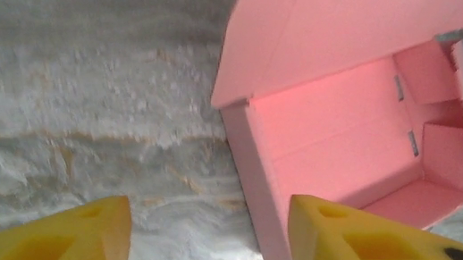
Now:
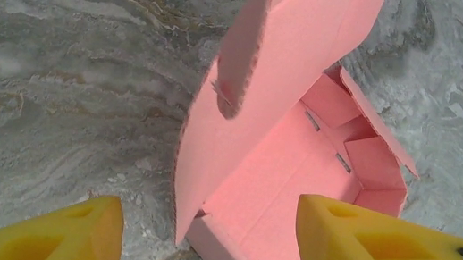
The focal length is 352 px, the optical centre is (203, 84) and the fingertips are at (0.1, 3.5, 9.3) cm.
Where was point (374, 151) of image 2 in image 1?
[454, 144]
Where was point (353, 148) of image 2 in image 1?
[431, 133]
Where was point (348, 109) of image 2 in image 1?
[444, 88]
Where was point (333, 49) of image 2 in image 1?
[458, 13]
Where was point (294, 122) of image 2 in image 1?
[378, 78]
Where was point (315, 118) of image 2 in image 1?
[403, 86]
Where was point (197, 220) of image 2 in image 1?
[240, 109]
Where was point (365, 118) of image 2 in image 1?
[460, 102]
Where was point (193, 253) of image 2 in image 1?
[226, 145]
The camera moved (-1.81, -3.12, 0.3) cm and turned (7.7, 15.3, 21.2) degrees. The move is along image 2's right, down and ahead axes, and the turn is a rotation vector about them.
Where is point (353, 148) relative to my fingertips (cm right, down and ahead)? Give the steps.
Match in image 1: (431, 133)
Lens distortion: small
Corrected for the turn = (431, 133) rotated by (-7.7, -15.3, -21.2) degrees = (328, 111)
Disparity in y = 111 − 148 = -37 px
Pixels from centre = 111 − 84 = 27 px
Depth = (focal length × move down − pixels from centre × move ahead) / disparity = (352 × (-3.12) − 27 × 0.3) / (-37) = (-1098.24 − 8.1) / (-37) = -1106.34 / (-37) = 29.9 cm
Right of the camera = (x − centre x) × depth / focal length = (353 − 203) × 29.9 / 352 = 12.7 cm
Down from the camera = (y − centre y) × depth / focal length = (148 − 84) × 29.9 / 352 = 5.4 cm
Offset = (right, down, depth) − fingertips = (12.7, 5.4, 29.9) − (0.1, 3.5, 9.3) = (12.6, 1.9, 20.6) cm
Between the fingers? no
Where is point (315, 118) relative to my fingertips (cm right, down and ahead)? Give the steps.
Match in image 1: (403, 86)
Lens distortion: small
Corrected for the turn = (403, 86) rotated by (-7.7, -15.3, -21.2) degrees = (291, 81)
Disparity in y = 81 − 118 = -37 px
Pixels from centre = 81 − 84 = -3 px
Depth = (focal length × move down − pixels from centre × move ahead) / disparity = (352 × (-3.12) − (-3) × 0.3) / (-37) = (-1098.24 − (-0.9)) / (-37) = -1097.34 / (-37) = 29.7 cm
Right of the camera = (x − centre x) × depth / focal length = (315 − 203) × 29.7 / 352 = 9.5 cm
Down from the camera = (y − centre y) × depth / focal length = (118 − 84) × 29.7 / 352 = 2.9 cm
Offset = (right, down, depth) − fingertips = (9.5, 2.9, 29.7) − (0.1, 3.5, 9.3) = (9.4, -0.6, 20.4) cm
Between the fingers? no
